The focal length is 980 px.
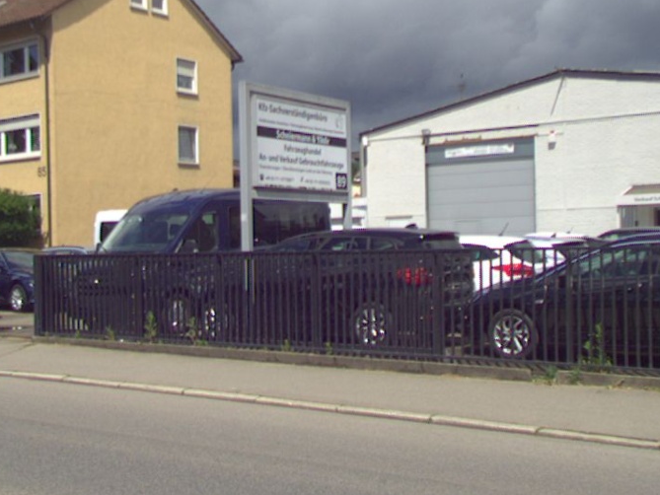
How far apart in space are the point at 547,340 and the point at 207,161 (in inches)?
1151

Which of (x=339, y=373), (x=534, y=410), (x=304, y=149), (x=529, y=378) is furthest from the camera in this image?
(x=304, y=149)

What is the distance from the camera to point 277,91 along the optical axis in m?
14.3

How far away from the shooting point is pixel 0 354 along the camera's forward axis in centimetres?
1439

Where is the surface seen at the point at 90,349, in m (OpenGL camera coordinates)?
(-3.56, -1.47, -14.33)

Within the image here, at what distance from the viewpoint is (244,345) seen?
1287 cm

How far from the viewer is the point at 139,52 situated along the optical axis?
119 ft

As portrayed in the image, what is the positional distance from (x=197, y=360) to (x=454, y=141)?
22.7 metres

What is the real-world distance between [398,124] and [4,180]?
1418 cm

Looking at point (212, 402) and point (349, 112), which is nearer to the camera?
point (212, 402)

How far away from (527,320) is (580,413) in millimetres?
3051

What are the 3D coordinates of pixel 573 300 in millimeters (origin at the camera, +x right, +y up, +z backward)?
(2534, -532, -10628)

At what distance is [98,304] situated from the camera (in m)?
14.8

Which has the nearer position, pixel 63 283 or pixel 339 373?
pixel 339 373

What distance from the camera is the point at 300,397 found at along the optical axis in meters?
10.0

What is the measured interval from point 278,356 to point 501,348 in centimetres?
276

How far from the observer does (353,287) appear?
12.1 m

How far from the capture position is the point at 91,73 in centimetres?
3425

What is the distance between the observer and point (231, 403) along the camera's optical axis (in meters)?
10.1

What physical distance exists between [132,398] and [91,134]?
25.3m

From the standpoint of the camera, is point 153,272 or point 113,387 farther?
point 153,272

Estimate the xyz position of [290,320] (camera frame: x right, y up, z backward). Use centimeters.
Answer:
(-53, -91, -1261)

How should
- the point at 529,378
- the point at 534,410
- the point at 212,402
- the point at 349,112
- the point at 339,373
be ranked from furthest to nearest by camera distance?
the point at 349,112, the point at 339,373, the point at 529,378, the point at 212,402, the point at 534,410
